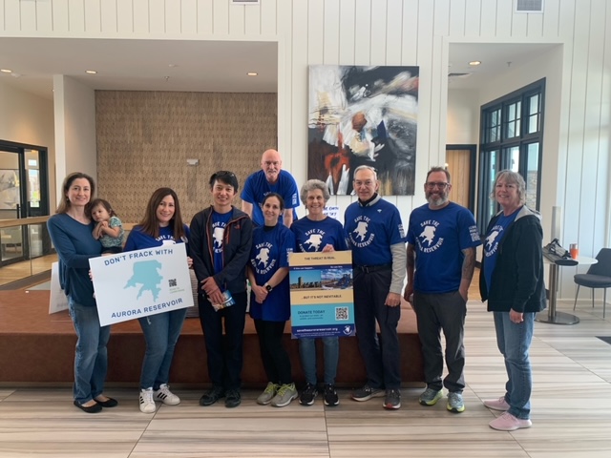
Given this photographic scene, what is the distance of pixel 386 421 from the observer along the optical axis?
3.10 m

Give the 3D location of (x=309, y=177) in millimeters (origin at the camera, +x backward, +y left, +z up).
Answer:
(-6398, -57, 678)

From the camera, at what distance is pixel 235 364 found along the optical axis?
3.21 m

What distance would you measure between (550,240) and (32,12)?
24.1 ft

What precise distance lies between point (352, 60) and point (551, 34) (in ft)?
8.58

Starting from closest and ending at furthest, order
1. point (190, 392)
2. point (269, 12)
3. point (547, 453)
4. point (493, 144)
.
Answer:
point (547, 453)
point (190, 392)
point (269, 12)
point (493, 144)

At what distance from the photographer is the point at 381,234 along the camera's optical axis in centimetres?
316

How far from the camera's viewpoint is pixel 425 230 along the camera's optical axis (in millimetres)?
3145

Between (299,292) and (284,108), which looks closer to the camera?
(299,292)

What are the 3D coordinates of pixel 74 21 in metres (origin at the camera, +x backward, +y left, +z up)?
(-6.05, 2.89, 2.61)

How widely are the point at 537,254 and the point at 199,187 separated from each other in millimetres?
8275

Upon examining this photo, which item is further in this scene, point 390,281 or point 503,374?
point 503,374

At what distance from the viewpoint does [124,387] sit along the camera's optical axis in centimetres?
357

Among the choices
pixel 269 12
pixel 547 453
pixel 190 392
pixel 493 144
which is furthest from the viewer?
pixel 493 144

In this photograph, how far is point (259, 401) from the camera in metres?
3.30

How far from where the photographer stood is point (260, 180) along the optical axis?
4223 mm

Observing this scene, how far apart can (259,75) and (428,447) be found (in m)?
6.95

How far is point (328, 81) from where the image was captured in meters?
6.22

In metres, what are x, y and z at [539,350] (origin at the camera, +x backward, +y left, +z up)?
(-4.65, -2.26, -1.17)

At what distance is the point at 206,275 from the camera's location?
10.2 feet

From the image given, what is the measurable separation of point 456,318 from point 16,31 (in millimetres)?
6276

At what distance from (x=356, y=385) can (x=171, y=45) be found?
16.4ft

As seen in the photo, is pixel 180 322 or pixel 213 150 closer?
pixel 180 322
